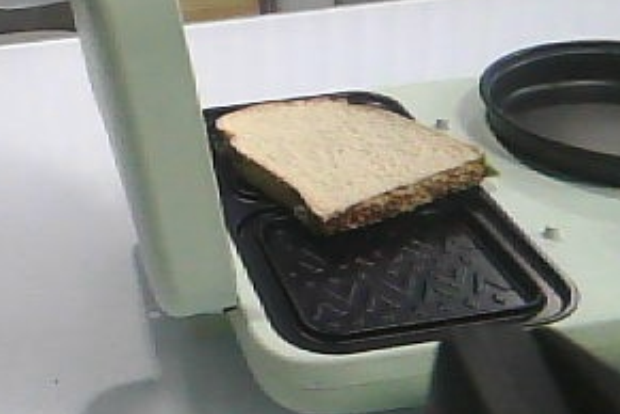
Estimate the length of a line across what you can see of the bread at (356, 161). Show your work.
Physical size ≈ 12.3 cm
Endpoints: (240, 174), (475, 148)
Size in pixels = sqrt((475 - 240)^2 + (174 - 148)^2) = 236 px
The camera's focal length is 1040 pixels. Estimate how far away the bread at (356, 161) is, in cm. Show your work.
Distance from the camera = focal length * physical size / size in pixels = 1040 * 12.3 / 236 = 54.2 cm
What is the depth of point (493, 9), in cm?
95.1
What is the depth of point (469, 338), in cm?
10.4
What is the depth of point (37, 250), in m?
0.62
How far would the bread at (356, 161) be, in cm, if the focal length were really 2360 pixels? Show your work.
Distance from the camera = focal length * physical size / size in pixels = 2360 * 12.3 / 236 = 123.0 cm
